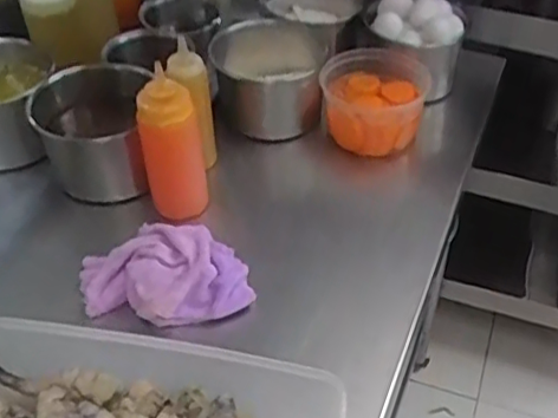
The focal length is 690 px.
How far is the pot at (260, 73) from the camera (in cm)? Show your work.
Edges: (267, 18), (267, 141)
Real span ≈ 16.5 cm
Span in pixels = 141 - 18 = 123 px
Distance from the camera = focal length · real span / span in pixels = 690 · 16.5 / 123 = 92.6 cm
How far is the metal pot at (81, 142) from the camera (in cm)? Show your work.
Edges: (90, 65), (90, 203)
Real span ≈ 16.5 cm
Span in pixels = 203 - 65 = 138 px
Distance from the camera = focal length · real span / span in pixels = 690 · 16.5 / 138 = 82.5 cm
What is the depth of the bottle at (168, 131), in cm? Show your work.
Edges: (156, 61), (188, 219)
Real span ≈ 18.0 cm
Span in pixels = √((188 - 156)² + (219 - 61)²) = 161 px
Distance from the camera = focal length · real span / span in pixels = 690 · 18.0 / 161 = 77.1 cm
